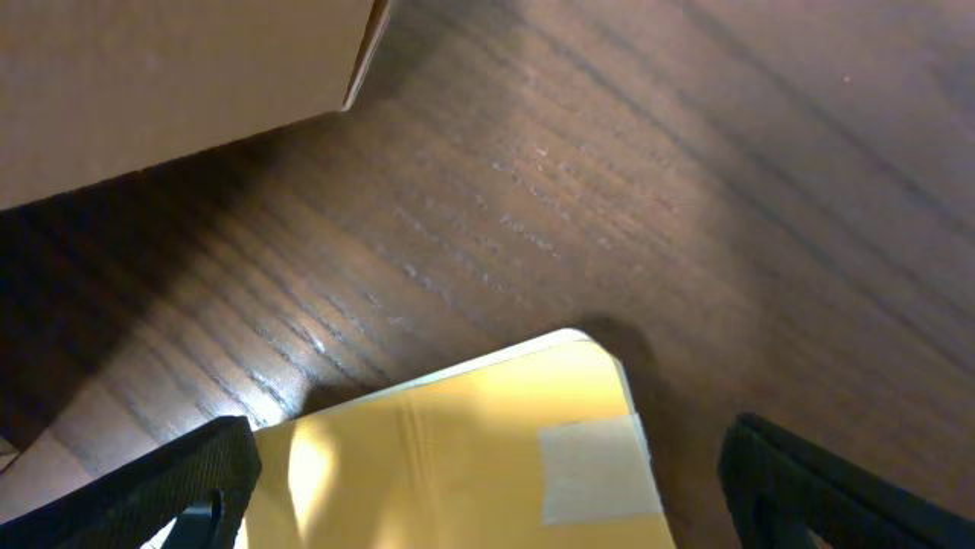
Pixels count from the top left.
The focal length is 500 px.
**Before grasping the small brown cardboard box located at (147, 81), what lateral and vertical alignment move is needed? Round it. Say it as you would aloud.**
left: five centimetres, up: seven centimetres

